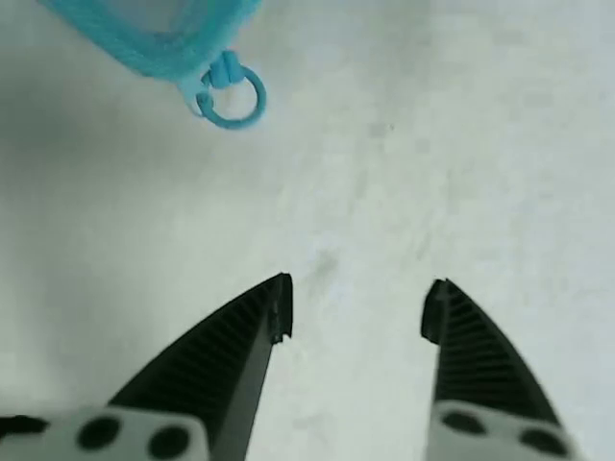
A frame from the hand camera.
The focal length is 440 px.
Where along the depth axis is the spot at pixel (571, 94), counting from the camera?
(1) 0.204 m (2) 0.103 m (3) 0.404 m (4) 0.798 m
1
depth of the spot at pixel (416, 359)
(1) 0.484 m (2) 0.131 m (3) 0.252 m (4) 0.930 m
3
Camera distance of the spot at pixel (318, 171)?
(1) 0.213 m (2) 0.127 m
1
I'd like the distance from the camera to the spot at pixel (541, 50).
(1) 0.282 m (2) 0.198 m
2
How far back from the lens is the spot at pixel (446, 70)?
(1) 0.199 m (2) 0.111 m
1
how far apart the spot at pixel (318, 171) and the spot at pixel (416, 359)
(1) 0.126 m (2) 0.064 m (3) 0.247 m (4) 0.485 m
1
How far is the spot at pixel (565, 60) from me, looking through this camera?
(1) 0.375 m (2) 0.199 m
2
